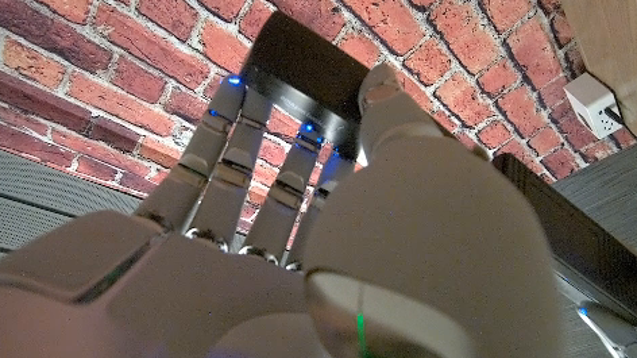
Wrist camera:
**i need the depth for the point at 297,58
Use centimetres. Leave out the unit.**
12.8

**what is distance between the point at 621,223 and the point at 506,111
Use centimetres. Leave out the unit.**
135.1

**Which of the point at 290,7 or the point at 506,111 is the shorter distance from the camera?**
point at 290,7

